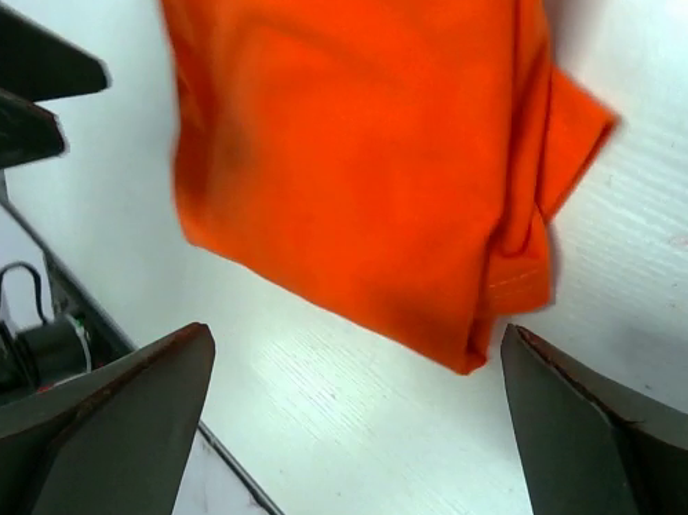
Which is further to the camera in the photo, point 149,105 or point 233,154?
point 149,105

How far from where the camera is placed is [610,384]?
0.096m

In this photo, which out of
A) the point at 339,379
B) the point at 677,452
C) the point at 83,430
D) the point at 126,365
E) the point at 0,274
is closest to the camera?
the point at 677,452

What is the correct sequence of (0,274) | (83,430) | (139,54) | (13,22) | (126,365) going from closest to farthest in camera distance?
(83,430) → (126,365) → (13,22) → (139,54) → (0,274)

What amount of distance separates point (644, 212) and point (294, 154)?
0.465 ft

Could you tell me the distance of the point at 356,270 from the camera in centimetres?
22.8

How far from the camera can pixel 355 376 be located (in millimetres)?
290

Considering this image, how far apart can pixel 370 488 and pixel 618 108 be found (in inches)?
9.33

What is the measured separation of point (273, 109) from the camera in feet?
0.788

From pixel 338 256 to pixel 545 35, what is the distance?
4.58 inches

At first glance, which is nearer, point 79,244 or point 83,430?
point 83,430

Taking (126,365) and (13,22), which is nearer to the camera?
(126,365)

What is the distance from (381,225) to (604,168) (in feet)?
0.278

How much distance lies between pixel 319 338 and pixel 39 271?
487mm

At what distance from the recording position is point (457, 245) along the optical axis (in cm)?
19.6

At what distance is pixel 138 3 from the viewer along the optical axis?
362 millimetres

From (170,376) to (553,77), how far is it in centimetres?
14.7

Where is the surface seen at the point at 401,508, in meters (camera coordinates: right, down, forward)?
(0.032, 0.137, 0.287)

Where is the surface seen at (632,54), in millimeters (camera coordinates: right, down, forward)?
(88, -62, 160)

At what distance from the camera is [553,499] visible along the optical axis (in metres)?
0.104

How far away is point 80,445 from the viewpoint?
0.281 feet

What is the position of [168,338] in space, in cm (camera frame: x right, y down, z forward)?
(-4.1, 1.9, 13.0)

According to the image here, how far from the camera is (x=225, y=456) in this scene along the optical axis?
1.410 feet
